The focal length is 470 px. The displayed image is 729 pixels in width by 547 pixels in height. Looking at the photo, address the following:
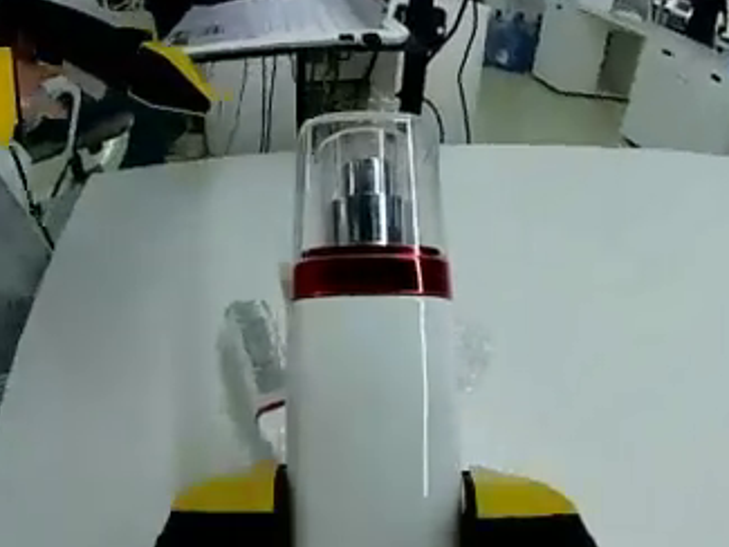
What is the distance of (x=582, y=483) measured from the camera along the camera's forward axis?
0.725ft

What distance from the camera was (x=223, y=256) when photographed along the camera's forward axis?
35.7 centimetres

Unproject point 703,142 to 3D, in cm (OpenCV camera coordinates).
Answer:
(185.0, -71.1, 202.6)

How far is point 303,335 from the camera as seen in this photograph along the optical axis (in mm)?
98

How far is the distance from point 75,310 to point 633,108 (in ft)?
10.353

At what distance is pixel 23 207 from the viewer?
0.337 meters

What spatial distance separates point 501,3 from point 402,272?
4388mm

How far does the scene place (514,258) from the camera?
37.6cm

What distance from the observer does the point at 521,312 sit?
326 mm

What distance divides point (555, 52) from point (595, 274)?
3402 mm

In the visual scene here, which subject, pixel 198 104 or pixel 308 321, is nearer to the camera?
pixel 308 321

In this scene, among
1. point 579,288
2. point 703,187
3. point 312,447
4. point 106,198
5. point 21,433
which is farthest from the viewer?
point 703,187

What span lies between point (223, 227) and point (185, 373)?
0.155m

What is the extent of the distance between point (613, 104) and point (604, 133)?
0.820 meters

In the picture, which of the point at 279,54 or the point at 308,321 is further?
the point at 279,54

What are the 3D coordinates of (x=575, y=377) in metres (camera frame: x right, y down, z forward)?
(0.137, 0.069, 0.281)

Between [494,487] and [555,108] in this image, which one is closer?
[494,487]

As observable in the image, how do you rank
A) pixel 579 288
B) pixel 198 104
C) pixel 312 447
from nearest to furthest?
pixel 312 447
pixel 198 104
pixel 579 288

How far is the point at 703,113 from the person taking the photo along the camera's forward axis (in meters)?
1.979

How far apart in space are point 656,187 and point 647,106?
2.524 meters

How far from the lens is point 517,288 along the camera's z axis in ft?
1.140

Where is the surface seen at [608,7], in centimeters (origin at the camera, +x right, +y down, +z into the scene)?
(181.1, -198.0, 276.6)

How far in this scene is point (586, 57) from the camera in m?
3.018
